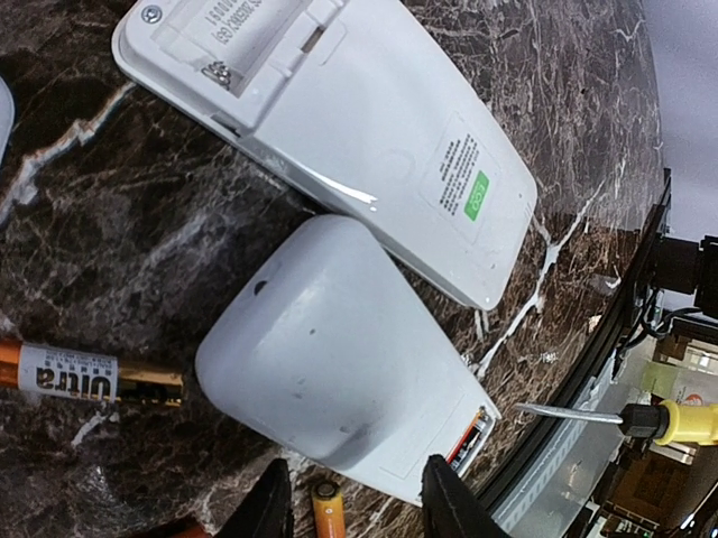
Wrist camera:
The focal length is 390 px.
(1) What's the distance from my viewpoint to the spot at pixel (574, 420) in mm?
Solution: 278 millimetres
(2) Find the depth of the spot at pixel (75, 233). I need it in mm.
Solution: 65 millimetres
(3) How much further from the camera does the spot at pixel (511, 503) appear to be than the spot at pixel (475, 439) in mm?
Solution: 82 millimetres
